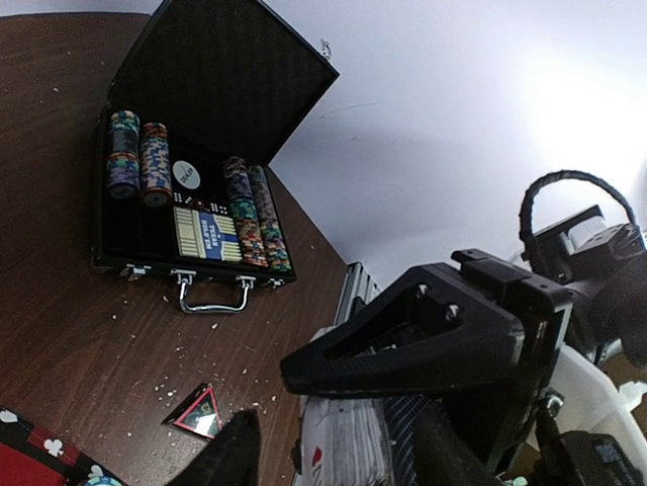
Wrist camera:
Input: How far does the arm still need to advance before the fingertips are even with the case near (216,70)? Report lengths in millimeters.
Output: 388 millimeters
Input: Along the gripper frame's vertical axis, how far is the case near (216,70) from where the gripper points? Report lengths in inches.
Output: 5.6 inches up
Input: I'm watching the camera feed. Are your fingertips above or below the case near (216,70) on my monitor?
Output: below
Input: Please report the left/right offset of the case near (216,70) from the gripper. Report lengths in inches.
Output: 6.4 inches left
